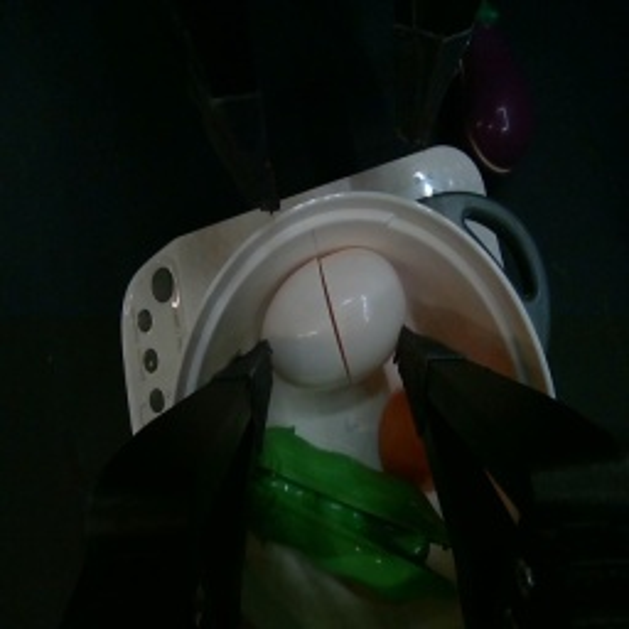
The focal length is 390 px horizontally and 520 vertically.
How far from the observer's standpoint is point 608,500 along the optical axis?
0.070 metres

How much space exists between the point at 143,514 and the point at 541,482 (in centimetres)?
7.4

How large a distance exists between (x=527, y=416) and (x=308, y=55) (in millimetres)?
183

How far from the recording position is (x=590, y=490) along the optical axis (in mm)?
70

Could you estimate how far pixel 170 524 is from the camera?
0.070 meters

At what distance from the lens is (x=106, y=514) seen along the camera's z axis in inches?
2.77

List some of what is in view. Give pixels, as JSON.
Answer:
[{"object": "white pot", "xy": [234, 283]}, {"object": "egg", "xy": [342, 318]}]

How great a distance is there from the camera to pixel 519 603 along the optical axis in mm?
78

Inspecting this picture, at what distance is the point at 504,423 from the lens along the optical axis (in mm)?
84

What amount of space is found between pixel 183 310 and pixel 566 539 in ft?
0.517

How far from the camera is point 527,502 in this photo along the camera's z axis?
7.3 cm

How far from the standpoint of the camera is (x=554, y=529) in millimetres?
70

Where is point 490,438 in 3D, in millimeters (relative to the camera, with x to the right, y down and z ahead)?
(39, 20, 84)

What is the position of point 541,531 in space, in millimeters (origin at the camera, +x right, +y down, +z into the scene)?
(42, 30, 70)
